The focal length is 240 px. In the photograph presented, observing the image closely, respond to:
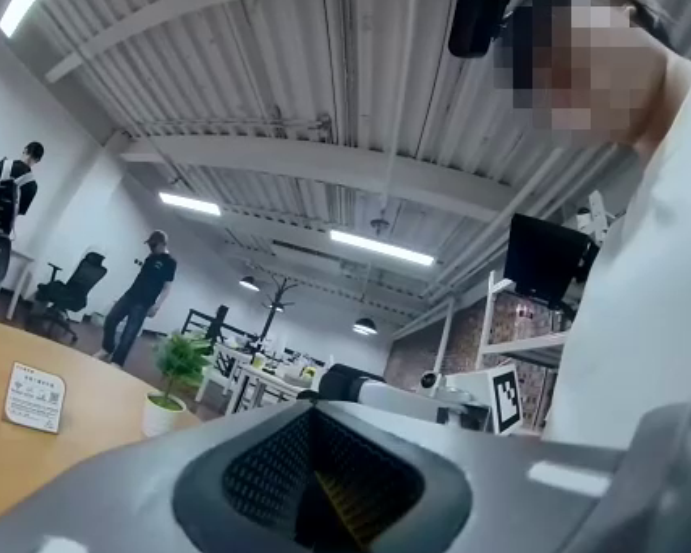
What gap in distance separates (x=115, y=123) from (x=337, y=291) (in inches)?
216.76

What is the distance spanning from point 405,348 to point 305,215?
3557 millimetres

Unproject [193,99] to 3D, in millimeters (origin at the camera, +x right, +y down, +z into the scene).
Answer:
(-1737, -2169, 2198)

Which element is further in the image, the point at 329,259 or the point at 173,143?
the point at 329,259

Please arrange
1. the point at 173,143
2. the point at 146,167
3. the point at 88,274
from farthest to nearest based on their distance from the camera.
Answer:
1. the point at 146,167
2. the point at 173,143
3. the point at 88,274

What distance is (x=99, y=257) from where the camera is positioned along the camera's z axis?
241.9 centimetres

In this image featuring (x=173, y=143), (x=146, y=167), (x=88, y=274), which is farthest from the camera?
(x=146, y=167)

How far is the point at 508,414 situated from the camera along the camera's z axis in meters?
0.204

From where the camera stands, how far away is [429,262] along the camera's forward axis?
10.399ft

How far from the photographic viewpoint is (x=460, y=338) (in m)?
3.957

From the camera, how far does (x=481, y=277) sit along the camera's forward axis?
393.1 cm

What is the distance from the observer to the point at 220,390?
10.672 ft

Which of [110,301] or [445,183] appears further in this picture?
[110,301]

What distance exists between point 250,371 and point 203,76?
3120 millimetres

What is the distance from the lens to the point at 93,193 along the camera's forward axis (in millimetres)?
2653

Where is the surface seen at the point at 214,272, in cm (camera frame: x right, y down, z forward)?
(-341.7, -11.8, 580.5)

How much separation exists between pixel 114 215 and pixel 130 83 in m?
2.426

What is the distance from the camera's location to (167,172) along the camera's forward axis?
3723 millimetres

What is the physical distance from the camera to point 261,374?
2099mm

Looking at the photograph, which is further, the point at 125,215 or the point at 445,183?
the point at 125,215

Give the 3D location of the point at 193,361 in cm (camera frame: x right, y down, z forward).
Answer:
(-37.7, 21.7, 51.9)

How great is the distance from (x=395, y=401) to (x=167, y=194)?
15.379 feet

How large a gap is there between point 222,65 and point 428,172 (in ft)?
7.744
